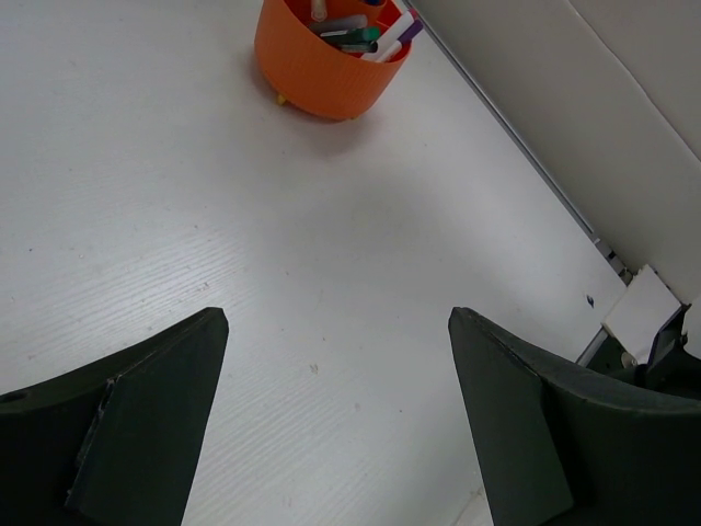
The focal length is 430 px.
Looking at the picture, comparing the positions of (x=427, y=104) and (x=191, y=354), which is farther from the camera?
(x=427, y=104)

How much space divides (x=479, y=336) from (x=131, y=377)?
84 mm

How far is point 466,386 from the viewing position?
12.8cm

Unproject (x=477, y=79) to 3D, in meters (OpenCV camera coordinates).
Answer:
(0.204, -0.314, 0.704)

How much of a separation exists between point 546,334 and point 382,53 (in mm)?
345

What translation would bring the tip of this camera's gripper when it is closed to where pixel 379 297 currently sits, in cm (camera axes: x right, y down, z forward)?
(3.0, 1.0, 24.6)

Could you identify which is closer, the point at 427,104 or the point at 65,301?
the point at 65,301

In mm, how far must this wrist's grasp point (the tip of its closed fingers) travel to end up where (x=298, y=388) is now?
193

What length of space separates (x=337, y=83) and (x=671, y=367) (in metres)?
0.376

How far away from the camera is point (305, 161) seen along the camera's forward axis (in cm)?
42.9

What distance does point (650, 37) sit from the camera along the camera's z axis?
0.535 m

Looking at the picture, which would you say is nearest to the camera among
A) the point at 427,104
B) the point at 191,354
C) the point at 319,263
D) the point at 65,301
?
the point at 191,354

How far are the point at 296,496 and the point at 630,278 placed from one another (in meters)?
0.581

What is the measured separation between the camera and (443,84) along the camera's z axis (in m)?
0.615

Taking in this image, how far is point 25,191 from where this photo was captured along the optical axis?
298 millimetres

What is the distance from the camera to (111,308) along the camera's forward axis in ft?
0.953

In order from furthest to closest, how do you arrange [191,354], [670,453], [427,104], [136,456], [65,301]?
1. [427,104]
2. [65,301]
3. [191,354]
4. [136,456]
5. [670,453]

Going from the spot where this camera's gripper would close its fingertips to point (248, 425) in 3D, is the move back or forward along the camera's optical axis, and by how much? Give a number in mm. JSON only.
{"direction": "forward", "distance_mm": 146}

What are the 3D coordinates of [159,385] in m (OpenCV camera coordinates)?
(-0.045, 0.027, 0.098)

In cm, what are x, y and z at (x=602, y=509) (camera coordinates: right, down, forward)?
(3.8, 3.6, 6.4)

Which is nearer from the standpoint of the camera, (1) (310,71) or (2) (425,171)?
(1) (310,71)

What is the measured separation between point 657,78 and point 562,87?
117 millimetres

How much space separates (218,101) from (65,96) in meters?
0.126

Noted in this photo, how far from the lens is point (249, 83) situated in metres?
0.442

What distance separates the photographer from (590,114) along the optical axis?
2.009ft

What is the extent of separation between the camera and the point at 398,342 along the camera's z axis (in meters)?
0.382

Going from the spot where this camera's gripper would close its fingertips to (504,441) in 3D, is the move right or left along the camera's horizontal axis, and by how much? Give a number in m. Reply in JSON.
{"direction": "right", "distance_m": 0.040}
